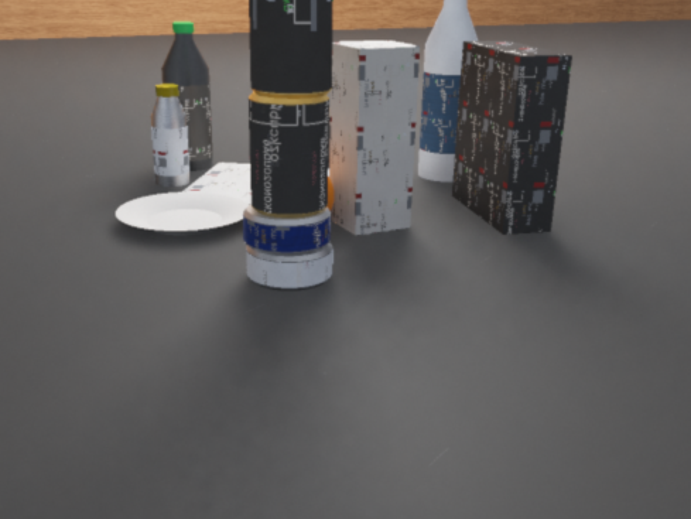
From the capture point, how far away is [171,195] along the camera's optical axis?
3.350ft

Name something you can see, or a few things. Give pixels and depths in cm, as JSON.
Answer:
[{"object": "can", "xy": [288, 156], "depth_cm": 73.1}, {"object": "bottle", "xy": [444, 75], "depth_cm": 112.5}]

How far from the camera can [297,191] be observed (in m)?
0.743

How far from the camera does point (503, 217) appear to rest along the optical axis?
0.941m

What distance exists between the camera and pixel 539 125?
0.911 metres

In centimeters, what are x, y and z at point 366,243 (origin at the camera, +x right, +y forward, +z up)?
(2.4, 90.7, 1.7)

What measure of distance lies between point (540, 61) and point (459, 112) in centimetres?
18.2

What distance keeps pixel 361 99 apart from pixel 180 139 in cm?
32.8

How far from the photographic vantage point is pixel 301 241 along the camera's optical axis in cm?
75.6

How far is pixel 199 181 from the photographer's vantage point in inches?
45.07

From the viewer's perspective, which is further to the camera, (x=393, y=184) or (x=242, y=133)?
(x=242, y=133)

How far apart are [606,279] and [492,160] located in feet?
0.717

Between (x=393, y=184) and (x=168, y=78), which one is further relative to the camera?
(x=168, y=78)

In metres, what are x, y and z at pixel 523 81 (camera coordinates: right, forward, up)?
(0.194, 0.889, 0.194)

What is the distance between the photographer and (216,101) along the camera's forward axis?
179.7cm

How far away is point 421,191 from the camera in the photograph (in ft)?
3.676

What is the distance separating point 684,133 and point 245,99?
36.14 inches
